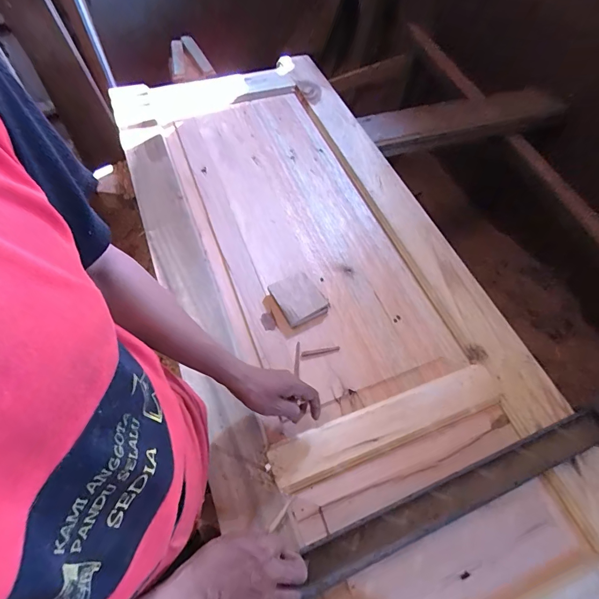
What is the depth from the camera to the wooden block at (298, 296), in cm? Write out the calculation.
Edges: (284, 278), (313, 320)
Physical size parallel to the image plane ≈ 9.6 cm
Size in the image = √((313 − 284)² + (320 − 278)²) = 51 px
Focal length ≈ 380 px
Depth = focal length × physical size / size in the image = 380 × 9.6 / 51 = 71.5 cm
